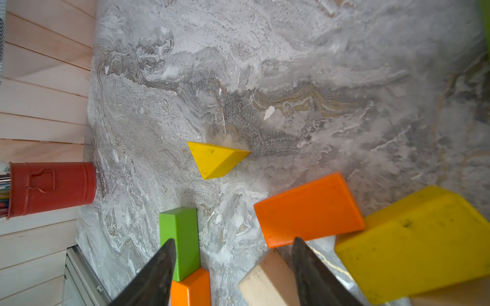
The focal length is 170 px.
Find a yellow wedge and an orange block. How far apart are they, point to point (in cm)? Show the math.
Yellow wedge: at (216, 159), depth ≈ 14.5 cm
Orange block: at (309, 209), depth ≈ 10.3 cm
Offset in the image plane ≈ 6.6 cm
Depth offset = 14.5 − 10.3 = 4.2 cm
Straight-line distance = √(offset in the image plane² + depth offset²) = √(6.6² + 4.2²) = 7.8 cm
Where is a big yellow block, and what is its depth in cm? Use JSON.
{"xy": [414, 243], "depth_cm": 8.0}
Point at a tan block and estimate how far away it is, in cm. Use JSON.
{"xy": [265, 280], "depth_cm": 11.9}
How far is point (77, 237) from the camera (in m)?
0.43
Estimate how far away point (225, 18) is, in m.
0.18
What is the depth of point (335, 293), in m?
0.06
